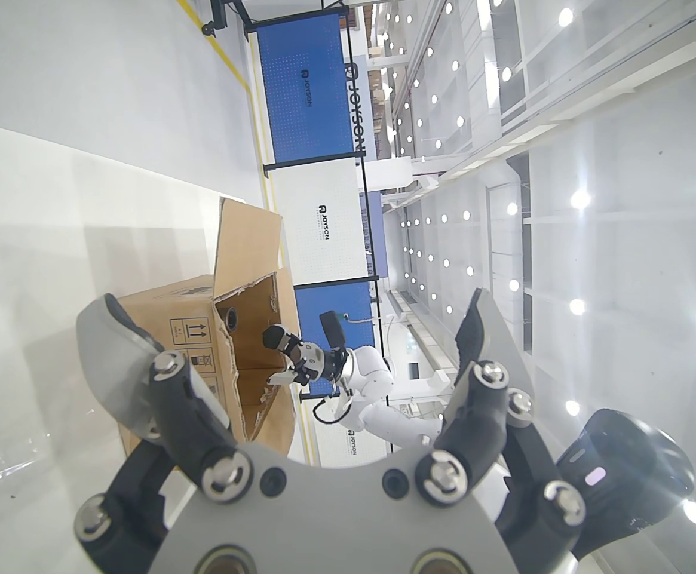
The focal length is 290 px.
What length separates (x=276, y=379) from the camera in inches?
19.24

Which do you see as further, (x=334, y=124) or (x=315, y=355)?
(x=334, y=124)

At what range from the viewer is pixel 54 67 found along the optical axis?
2.688 feet

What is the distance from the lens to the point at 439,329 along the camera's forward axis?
23.619 feet

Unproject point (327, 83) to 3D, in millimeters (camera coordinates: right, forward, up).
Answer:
(-218, 2920, 2148)

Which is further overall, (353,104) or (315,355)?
(353,104)

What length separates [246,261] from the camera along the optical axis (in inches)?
16.09

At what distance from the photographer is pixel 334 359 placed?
571mm

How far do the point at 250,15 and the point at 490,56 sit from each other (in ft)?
11.678

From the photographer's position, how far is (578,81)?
3.112 meters

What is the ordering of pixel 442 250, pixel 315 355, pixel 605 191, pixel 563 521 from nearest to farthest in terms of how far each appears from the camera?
pixel 563 521
pixel 315 355
pixel 605 191
pixel 442 250

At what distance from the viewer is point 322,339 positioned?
3.548m

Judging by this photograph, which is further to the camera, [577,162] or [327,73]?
[577,162]

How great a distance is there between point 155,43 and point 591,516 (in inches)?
95.11

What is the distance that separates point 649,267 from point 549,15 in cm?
325.0

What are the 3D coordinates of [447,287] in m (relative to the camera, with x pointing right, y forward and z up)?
(2.440, 7.136, 0.000)

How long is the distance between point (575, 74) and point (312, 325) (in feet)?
14.022

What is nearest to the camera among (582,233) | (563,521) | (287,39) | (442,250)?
(563,521)

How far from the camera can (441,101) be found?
575.1 centimetres

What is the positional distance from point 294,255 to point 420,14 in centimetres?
508.8

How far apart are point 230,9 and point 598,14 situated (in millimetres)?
3799

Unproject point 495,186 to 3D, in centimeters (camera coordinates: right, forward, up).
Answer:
(262.3, 507.7, 179.2)

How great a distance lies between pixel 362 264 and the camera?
330.6cm
